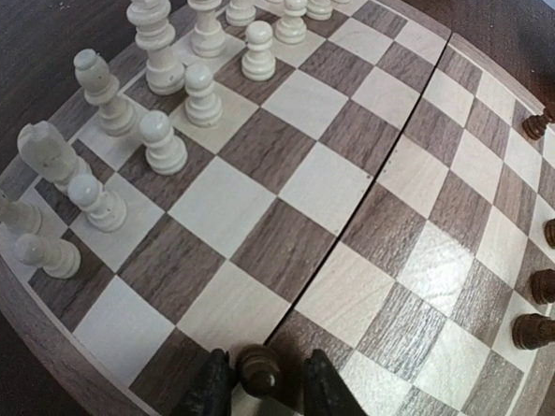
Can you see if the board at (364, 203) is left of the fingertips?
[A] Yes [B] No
[B]
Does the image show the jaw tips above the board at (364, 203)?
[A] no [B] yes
[A]
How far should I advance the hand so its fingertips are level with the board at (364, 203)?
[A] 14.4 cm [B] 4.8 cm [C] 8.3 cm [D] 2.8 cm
[B]
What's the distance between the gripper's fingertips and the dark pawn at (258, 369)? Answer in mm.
19 mm
